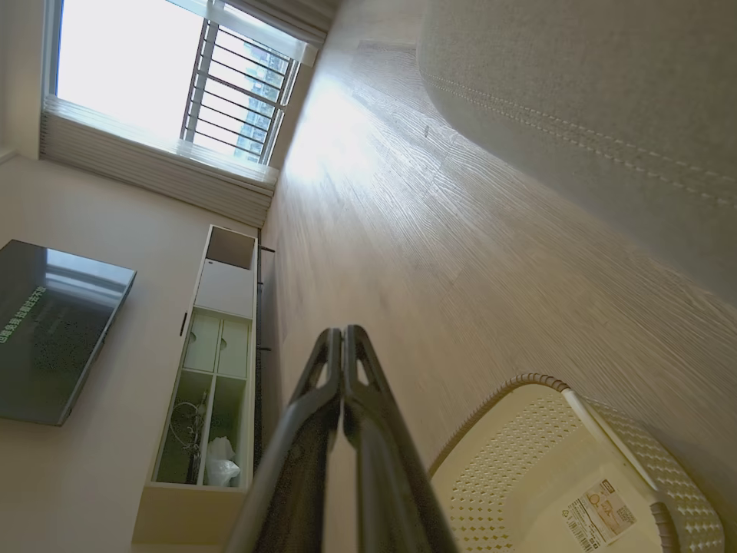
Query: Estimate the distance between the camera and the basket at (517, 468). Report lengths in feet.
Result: 1.6 ft
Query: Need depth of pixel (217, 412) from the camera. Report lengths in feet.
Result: 5.5 ft
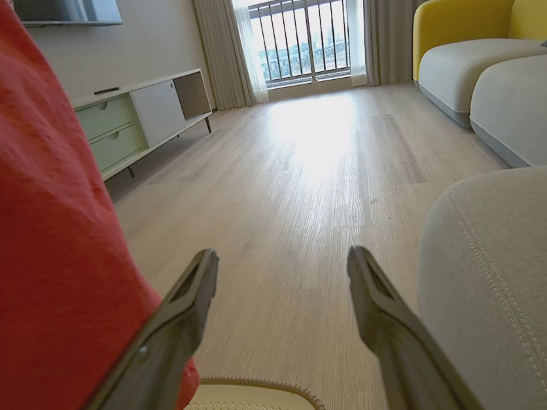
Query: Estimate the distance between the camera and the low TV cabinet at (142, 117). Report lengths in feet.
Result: 6.0 ft
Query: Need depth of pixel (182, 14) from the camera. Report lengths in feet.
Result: 10.0 ft
